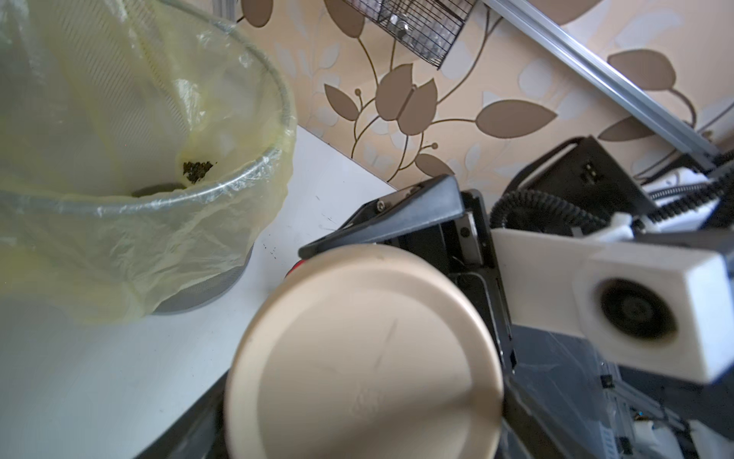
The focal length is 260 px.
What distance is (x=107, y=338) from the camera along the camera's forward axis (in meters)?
0.327

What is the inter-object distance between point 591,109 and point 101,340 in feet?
2.828

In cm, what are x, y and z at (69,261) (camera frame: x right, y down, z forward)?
(-19.5, 2.0, 16.8)

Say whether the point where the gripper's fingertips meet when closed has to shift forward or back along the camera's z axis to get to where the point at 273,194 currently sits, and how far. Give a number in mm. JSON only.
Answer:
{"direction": "forward", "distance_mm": 145}

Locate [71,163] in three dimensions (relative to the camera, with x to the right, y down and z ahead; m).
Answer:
(-0.323, -0.068, 0.281)

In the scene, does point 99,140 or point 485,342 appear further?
point 99,140

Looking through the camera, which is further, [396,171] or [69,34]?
[396,171]

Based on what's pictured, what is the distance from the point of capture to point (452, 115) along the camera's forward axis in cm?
59.5

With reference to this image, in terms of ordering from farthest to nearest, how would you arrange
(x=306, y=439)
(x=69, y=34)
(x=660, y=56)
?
(x=660, y=56) > (x=69, y=34) > (x=306, y=439)

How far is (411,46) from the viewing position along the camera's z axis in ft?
1.321

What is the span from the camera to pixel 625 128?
1.622ft

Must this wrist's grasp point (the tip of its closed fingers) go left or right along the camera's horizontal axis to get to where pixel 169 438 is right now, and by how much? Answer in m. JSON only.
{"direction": "left", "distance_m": 0.047}

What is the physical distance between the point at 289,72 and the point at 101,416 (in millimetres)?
699

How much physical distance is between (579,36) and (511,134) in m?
0.181

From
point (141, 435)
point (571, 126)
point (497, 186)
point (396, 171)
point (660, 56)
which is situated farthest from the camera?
point (396, 171)

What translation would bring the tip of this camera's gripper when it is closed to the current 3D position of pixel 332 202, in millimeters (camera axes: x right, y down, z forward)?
(-79, -109, 494)

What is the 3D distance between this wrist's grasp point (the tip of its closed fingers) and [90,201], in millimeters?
184

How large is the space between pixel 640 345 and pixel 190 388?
0.436m

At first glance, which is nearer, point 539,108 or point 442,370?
point 442,370

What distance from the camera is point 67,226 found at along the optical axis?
0.151m

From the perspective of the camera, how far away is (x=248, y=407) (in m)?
0.069

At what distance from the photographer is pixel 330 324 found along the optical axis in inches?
2.82

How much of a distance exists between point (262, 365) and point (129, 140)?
0.419 meters

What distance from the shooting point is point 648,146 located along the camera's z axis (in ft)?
1.637

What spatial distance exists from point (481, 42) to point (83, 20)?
57.2cm

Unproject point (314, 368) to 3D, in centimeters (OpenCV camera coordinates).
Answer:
(-1.4, 3.6, 7.1)

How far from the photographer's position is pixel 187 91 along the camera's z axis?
304 millimetres
